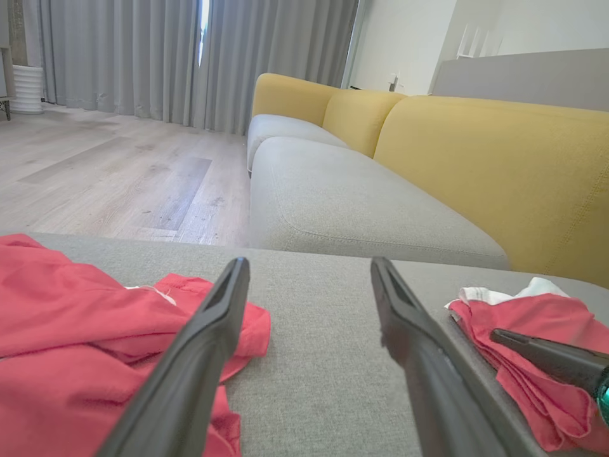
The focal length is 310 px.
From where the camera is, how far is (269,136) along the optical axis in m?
1.619

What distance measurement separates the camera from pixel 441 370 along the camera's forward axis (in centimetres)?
7.0

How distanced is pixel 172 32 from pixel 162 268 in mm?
3469

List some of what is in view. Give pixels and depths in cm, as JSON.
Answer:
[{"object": "pale wooden floor", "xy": [61, 172], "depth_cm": 147.7}]

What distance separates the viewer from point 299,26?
3158 millimetres

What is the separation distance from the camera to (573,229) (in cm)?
64.4

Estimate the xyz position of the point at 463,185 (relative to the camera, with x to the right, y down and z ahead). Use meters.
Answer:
(0.490, -0.133, 0.952)

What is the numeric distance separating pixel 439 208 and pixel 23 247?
85.2 centimetres

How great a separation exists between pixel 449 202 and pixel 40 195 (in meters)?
1.532

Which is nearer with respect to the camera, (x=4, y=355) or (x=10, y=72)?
(x=4, y=355)

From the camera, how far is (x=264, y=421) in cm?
17.6

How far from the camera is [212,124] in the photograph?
3.376 meters

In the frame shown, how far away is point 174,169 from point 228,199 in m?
0.516

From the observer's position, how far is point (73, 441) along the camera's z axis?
125 mm

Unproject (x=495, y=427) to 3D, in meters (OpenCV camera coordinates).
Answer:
(0.041, 0.043, 0.062)

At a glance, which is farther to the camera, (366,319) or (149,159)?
(149,159)

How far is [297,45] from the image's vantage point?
3223 mm

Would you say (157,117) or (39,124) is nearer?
(39,124)
